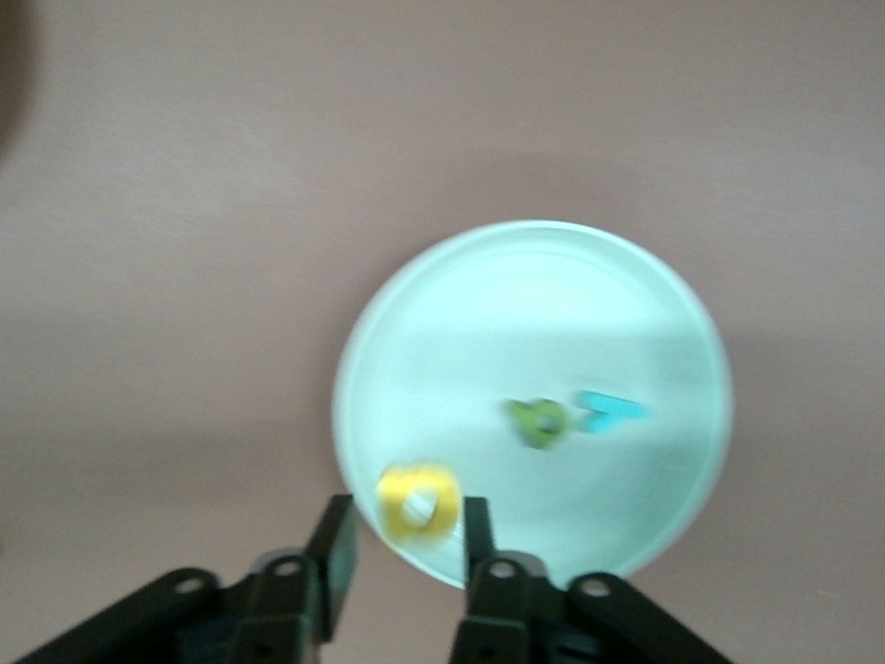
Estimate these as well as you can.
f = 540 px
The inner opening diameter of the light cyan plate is 0.19 m.
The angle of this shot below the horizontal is 82°.
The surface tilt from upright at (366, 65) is 90°.
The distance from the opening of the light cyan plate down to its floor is 0.02 m.
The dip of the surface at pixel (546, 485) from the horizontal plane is 0°.
